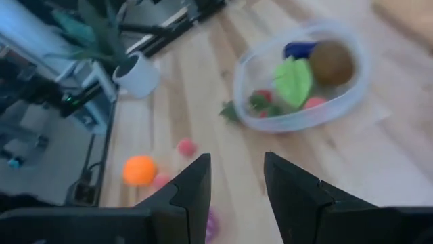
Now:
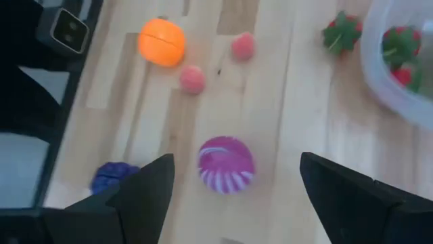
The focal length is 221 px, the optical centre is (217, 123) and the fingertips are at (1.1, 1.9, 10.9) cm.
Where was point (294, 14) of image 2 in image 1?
[210, 115]
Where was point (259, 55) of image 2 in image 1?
[199, 146]
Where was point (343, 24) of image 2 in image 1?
[229, 106]
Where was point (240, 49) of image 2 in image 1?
[184, 148]
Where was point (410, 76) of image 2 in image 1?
[268, 111]
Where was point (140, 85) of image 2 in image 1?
[134, 199]
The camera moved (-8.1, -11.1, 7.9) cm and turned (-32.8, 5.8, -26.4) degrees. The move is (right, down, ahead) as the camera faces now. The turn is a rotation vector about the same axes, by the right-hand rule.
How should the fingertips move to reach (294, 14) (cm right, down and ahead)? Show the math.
In image 1: (210, 115)
Lens distortion: small
With the camera's turn undone = (210, 115) rotated by (32.8, -5.8, 26.4) degrees = (223, -35)
Disparity in x = 223 - 294 = -71 px
Pixels from centre = 223 - 217 = 6 px
Depth = (focal length · move right - pixels from centre · move ahead) / disparity = (221 · (-8.1) - 6 · 7.9) / (-71) = (-1790.1 - 47.4) / (-71) = -1837.5 / (-71) = 25.9 cm
Right of the camera = (x - centre x) · depth / focal length = (294 - 217) · 25.9 / 221 = 9.0 cm
Down from the camera = (y - centre y) · depth / focal length = (14 - 123) · 25.9 / 221 = -12.8 cm
Offset = (right, down, depth) - fingertips = (9.0, -12.8, 25.9) - (1.1, 1.9, 10.9) = (7.9, -14.7, 15.0) cm
Between the fingers? no
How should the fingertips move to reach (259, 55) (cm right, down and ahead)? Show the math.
In image 1: (199, 146)
Lens distortion: small
With the camera's turn undone = (199, 146) rotated by (32.8, -5.8, 26.4) degrees = (195, -3)
Disparity in x = 195 - 259 = -64 px
Pixels from centre = 195 - 217 = -22 px
Depth = (focal length · move right - pixels from centre · move ahead) / disparity = (221 · (-8.1) - (-22) · 7.9) / (-64) = (-1790.1 - (-173.8)) / (-64) = -1616.3 / (-64) = 25.3 cm
Right of the camera = (x - centre x) · depth / focal length = (259 - 217) · 25.3 / 221 = 4.8 cm
Down from the camera = (y - centre y) · depth / focal length = (55 - 123) · 25.3 / 221 = -7.8 cm
Offset = (right, down, depth) - fingertips = (4.8, -7.8, 25.3) - (1.1, 1.9, 10.9) = (3.7, -9.7, 14.4) cm
Between the fingers? no
